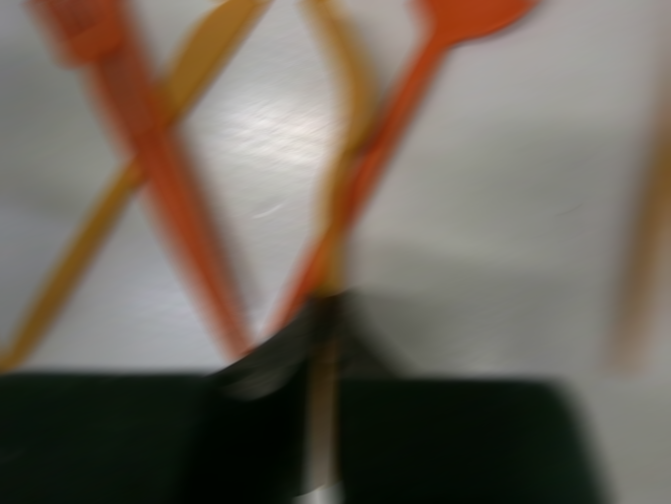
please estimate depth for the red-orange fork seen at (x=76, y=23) 5.6 inches.
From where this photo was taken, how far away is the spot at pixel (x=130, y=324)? 6.5 inches.
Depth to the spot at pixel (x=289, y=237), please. 5.9 inches.
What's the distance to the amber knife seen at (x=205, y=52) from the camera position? 5.6 inches.
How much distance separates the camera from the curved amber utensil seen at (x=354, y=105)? 5.2 inches.
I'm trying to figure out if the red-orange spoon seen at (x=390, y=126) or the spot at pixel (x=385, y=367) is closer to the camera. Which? The spot at pixel (x=385, y=367).
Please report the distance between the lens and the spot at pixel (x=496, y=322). 5.8 inches.
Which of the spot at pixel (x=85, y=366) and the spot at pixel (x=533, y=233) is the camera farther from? The spot at pixel (x=85, y=366).
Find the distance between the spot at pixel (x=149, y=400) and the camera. 1.3 inches.
